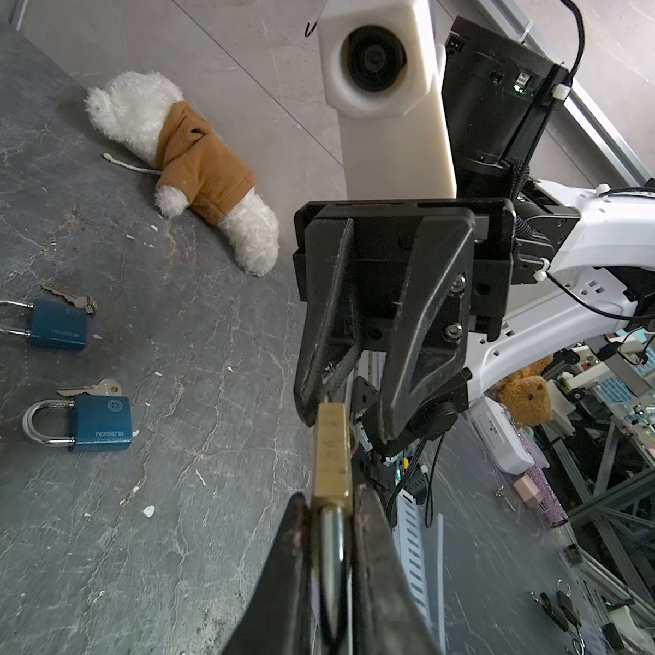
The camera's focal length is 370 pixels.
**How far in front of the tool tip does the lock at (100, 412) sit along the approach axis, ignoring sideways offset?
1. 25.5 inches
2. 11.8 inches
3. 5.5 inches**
3

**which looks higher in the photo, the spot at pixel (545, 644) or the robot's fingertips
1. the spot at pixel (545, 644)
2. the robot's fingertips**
2

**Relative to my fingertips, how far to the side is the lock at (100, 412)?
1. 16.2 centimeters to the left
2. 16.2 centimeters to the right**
1

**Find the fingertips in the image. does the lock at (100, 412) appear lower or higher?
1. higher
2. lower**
1

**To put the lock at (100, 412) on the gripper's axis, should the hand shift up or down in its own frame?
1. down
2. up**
1

